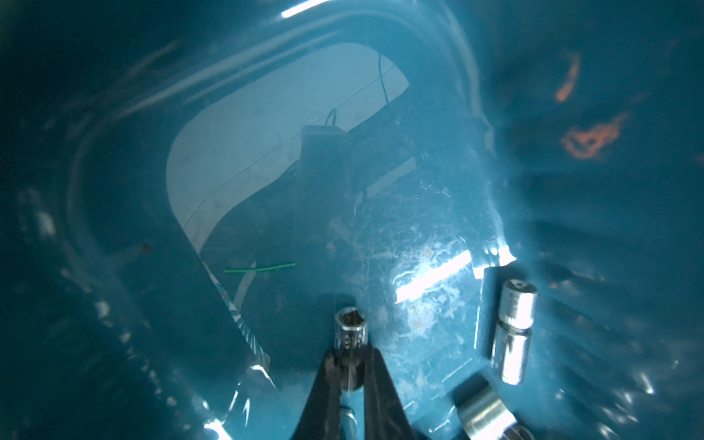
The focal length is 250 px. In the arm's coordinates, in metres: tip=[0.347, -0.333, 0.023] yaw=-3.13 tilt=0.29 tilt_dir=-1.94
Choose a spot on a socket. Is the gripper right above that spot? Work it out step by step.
Socket: pixel (351, 331)
Going straight down, the gripper lands at: (351, 358)
Offset right in the picture ≈ -0.001 m
Offset up in the picture ≈ 0.017 m
Picture right, in the arm's axes = (cos(yaw), sin(yaw)) = (cos(-3.13), sin(-3.13)) = (-1.000, -0.012)
Picture up, in the arm's axes = (-sin(yaw), cos(yaw)) = (0.012, -1.000)
Move = offset right × picture right + offset up × picture up = -0.001 × (-1.000, -0.012) + 0.017 × (0.012, -1.000) = (0.001, -0.017) m
New position = tip + move = (0.347, -0.333) + (0.001, -0.017) = (0.348, -0.350) m
Distance to move = √(0.001² + (-0.017)²) = 0.017 m
Lined up (within 0.02 m)? 0.017 < 0.02, so yes
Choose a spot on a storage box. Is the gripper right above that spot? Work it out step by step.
Storage box: pixel (418, 213)
Going straight down, the gripper lands at: (351, 358)
Offset right in the picture ≈ 0.025 m
Offset up in the picture ≈ 0.053 m
Picture right, in the arm's axes = (cos(yaw), sin(yaw)) = (cos(-3.13), sin(-3.13)) = (-1.000, -0.012)
Picture up, in the arm's axes = (-sin(yaw), cos(yaw)) = (0.012, -1.000)
Move = offset right × picture right + offset up × picture up = 0.025 × (-1.000, -0.012) + 0.053 × (0.012, -1.000) = (-0.024, -0.053) m
New position = tip + move = (0.347, -0.333) + (-0.024, -0.053) = (0.323, -0.386) m
Distance to move = √((-0.024)² + (-0.053)²) = 0.058 m
Lined up (within 0.02 m)? 0.058 ≥ 0.02, so no
